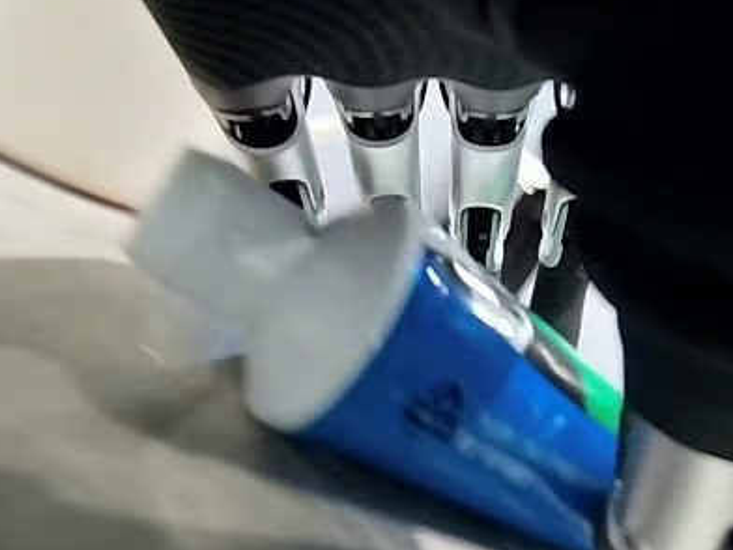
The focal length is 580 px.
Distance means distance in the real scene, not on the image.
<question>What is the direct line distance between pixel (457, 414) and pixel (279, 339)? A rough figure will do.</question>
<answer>around 0.04m</answer>
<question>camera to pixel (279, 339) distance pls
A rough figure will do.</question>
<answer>around 0.12m</answer>
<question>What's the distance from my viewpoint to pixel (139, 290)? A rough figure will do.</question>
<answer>around 0.16m</answer>
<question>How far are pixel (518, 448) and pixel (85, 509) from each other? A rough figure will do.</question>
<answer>around 0.08m</answer>
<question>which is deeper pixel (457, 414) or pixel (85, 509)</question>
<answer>pixel (457, 414)</answer>
